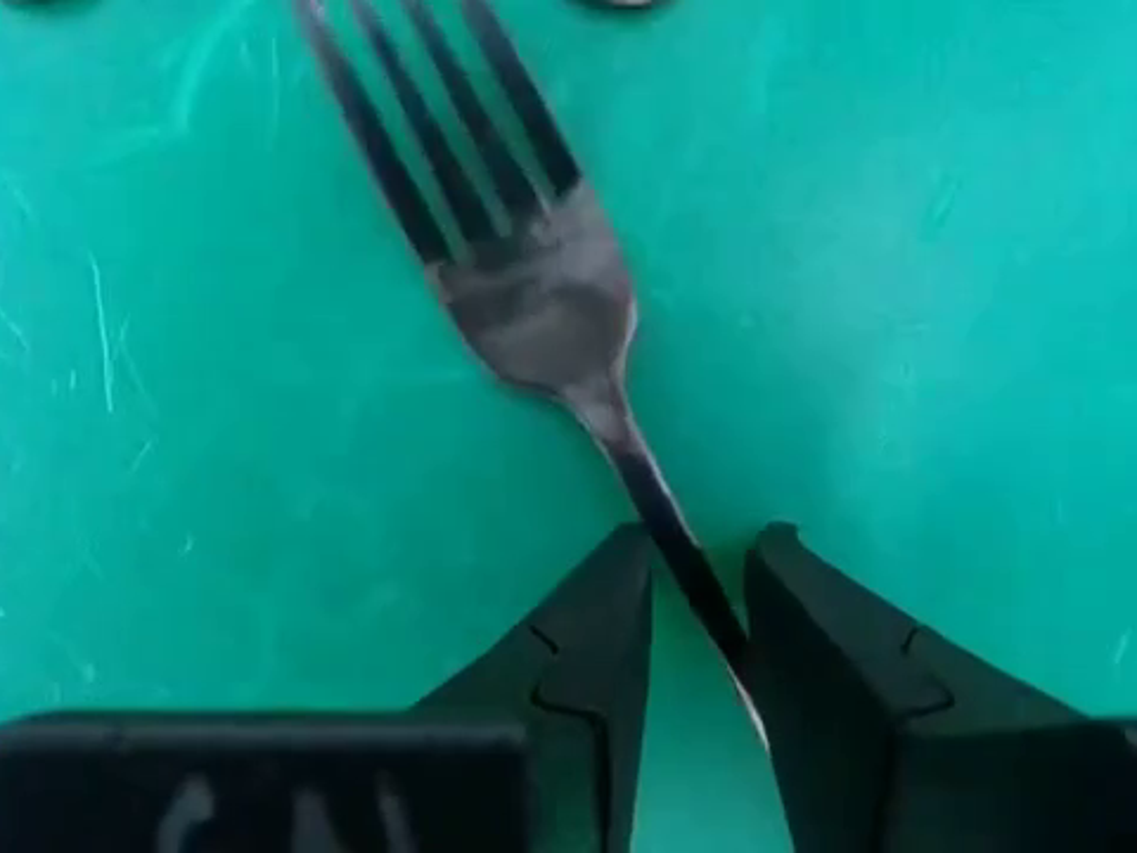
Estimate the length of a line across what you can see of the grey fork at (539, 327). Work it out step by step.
Actual span ≈ 2.0 cm
Endpoints: (482, 359), (628, 279)
Span in the image = sqrt((628 - 482)^2 + (359 - 279)^2) = 166 px
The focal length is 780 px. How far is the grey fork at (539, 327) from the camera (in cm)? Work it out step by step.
Depth = focal length * actual span / span in the image = 780 * 2.0 / 166 = 9.4 cm
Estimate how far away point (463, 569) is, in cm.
9.7
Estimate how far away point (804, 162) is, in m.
0.09
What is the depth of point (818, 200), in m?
0.10
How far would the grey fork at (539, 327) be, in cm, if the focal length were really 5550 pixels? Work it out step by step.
Depth = focal length * actual span / span in the image = 5550 * 2.0 / 166 = 66.9 cm
